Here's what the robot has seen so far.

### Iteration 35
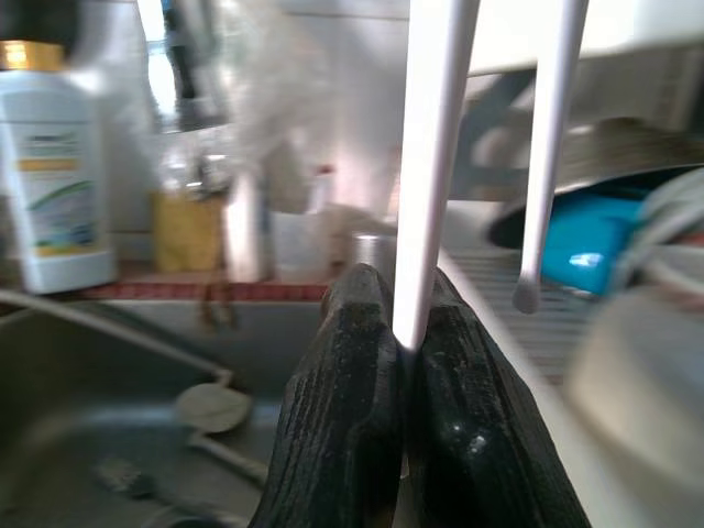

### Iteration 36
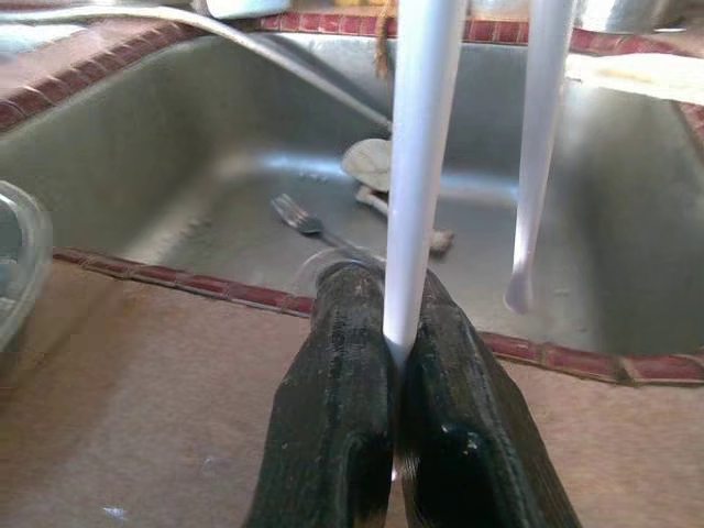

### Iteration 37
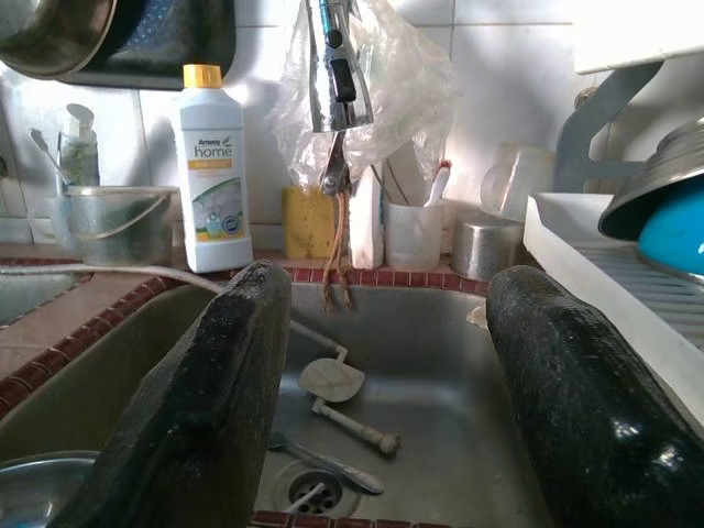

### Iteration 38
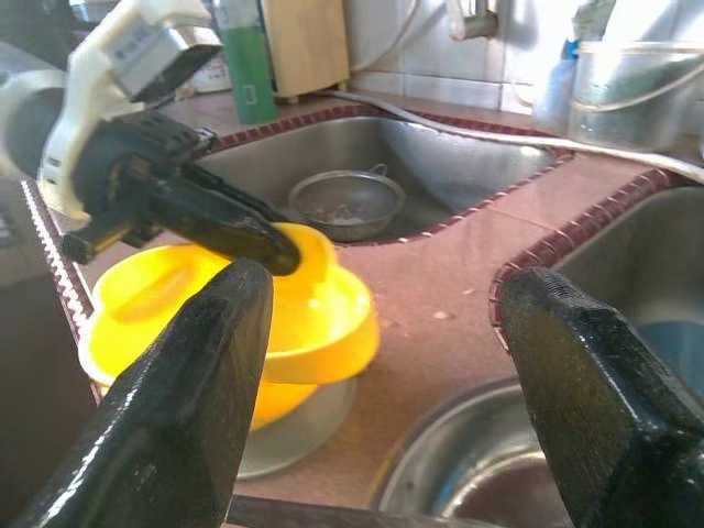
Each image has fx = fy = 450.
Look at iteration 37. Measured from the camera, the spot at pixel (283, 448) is 0.475 metres away.
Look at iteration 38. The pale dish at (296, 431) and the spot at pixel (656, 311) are 0.401 metres apart.
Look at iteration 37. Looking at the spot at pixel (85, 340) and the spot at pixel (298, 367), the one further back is the spot at pixel (298, 367).
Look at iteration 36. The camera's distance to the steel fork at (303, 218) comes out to 0.442 metres.
